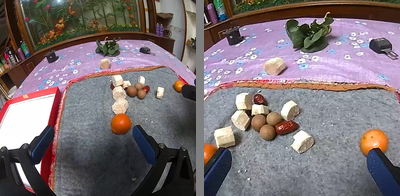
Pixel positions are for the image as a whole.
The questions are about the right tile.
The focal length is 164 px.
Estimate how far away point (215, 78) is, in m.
0.399
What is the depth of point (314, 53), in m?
0.398
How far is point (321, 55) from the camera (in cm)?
38.1
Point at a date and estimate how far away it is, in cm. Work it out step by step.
Position in the image: (286, 127)
Edges: (275, 131), (297, 124)
Span in pixels = sqrt((297 - 275)**2 + (131 - 124)**2) = 23 px
Physical span ~ 3.3 cm
Depth = focal length * physical span / span in pixels = 164 * 3.3 / 23 = 23.5 cm
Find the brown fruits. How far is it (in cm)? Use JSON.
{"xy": [267, 133], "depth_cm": 20.9}
